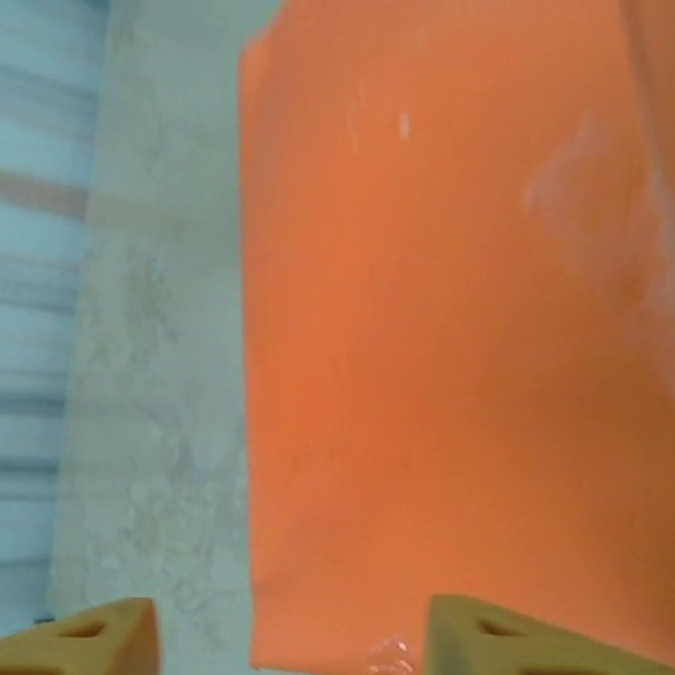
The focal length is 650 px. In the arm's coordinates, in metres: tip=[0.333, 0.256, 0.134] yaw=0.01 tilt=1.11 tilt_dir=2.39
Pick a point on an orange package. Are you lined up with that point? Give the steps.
Orange package: pixel (494, 329)
Where the gripper would land if lowered vertically: (508, 604)
Gap right in the picture ≈ 0.002 m
Gap up in the picture ≈ 0.052 m
Picture right, in the arm's axes = (cos(yaw), sin(yaw)) = (cos(0.01), sin(0.01)) = (1.000, 0.010)
Picture up, in the arm's axes = (-sin(yaw), cos(yaw)) = (-0.010, 1.000)
Move = gap right × picture right + gap up × picture up = 0.002 × (1.000, 0.010) + 0.052 × (-0.010, 1.000) = (0.001, 0.052) m
Target = tip + move = (0.333, 0.256) + (0.001, 0.052) = (0.334, 0.308) m
Distance to move = √(0.001² + 0.052²) = 0.052 m
Lined up (within 0.02 m)? 0.052 ≥ 0.02, so no
